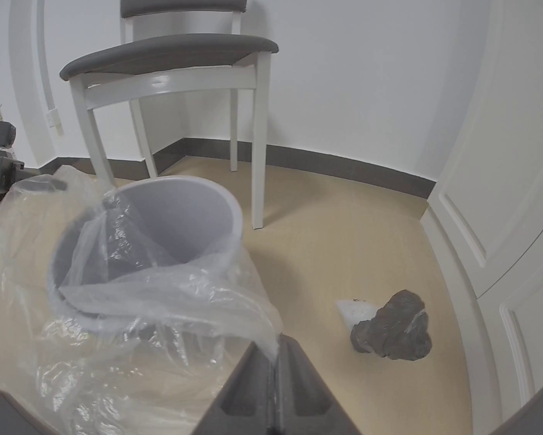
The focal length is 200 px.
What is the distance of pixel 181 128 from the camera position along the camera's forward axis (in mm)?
858

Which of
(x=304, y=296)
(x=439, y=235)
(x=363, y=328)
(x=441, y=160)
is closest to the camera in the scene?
(x=363, y=328)

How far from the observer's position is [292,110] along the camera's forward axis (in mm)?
735

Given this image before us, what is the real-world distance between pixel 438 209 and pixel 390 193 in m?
0.286

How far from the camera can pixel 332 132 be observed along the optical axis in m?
0.750

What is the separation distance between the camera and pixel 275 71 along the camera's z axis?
2.180 ft

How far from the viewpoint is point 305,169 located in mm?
865

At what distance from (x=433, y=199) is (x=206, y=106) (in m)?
0.947

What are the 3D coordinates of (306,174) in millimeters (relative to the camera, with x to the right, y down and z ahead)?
(149, -184, 843)

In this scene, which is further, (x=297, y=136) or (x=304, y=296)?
(x=297, y=136)

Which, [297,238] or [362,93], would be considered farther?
[362,93]

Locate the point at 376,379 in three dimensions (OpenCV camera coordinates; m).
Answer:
(0.190, 0.285, 0.262)

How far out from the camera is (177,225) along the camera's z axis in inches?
12.26

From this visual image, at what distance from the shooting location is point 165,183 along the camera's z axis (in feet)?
0.898

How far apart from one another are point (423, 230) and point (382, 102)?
49.1 centimetres

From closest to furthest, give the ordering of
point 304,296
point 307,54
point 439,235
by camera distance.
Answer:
point 304,296
point 439,235
point 307,54

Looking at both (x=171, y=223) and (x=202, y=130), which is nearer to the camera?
(x=171, y=223)

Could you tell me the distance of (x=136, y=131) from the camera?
2.018 feet

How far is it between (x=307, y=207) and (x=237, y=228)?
1.598 ft

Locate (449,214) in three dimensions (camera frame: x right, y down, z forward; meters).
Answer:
(0.510, -0.018, 0.454)

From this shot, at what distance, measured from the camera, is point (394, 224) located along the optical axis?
0.616 metres

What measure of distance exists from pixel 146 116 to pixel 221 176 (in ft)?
1.206

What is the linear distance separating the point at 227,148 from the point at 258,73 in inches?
23.02
